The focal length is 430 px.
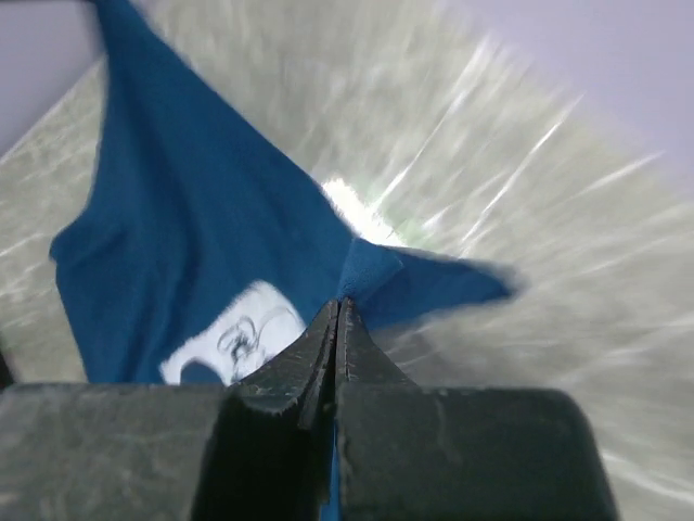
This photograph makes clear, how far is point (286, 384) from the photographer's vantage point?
0.078 metres

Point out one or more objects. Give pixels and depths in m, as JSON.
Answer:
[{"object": "cloth", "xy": [196, 217], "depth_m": 0.524}]

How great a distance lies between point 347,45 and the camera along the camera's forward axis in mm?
527

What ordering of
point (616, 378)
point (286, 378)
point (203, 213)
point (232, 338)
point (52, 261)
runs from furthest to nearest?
1. point (52, 261)
2. point (203, 213)
3. point (232, 338)
4. point (616, 378)
5. point (286, 378)

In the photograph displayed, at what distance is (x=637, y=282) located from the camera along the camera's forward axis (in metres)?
0.390

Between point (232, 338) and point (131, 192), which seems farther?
point (131, 192)

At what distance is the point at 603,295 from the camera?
0.395m

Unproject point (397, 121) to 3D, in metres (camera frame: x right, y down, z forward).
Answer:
(0.047, -0.157, 0.487)

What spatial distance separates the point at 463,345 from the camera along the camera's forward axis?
0.417 m

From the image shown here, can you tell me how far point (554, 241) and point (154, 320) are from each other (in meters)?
0.455

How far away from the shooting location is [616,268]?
15.62 inches

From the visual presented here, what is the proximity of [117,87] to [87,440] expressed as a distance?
680 millimetres

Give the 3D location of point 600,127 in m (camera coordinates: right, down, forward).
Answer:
(0.247, -0.132, 0.427)

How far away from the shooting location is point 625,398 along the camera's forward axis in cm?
37.3

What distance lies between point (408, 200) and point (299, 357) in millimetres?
386

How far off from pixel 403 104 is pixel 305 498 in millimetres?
475

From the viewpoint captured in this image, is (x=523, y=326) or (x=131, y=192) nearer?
(x=523, y=326)

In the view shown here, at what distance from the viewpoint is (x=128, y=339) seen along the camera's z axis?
511 mm
